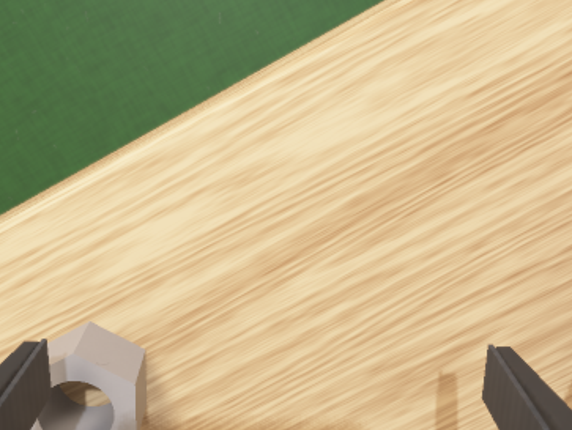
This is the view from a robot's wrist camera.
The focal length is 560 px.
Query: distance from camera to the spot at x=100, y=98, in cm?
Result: around 92 cm
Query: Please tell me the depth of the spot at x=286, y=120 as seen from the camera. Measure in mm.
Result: around 153 mm
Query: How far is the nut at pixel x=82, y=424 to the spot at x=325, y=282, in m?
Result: around 0.08 m
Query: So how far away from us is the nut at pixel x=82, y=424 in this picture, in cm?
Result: around 17 cm
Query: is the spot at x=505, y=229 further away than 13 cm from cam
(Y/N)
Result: Y
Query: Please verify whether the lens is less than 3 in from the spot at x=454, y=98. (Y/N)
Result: N
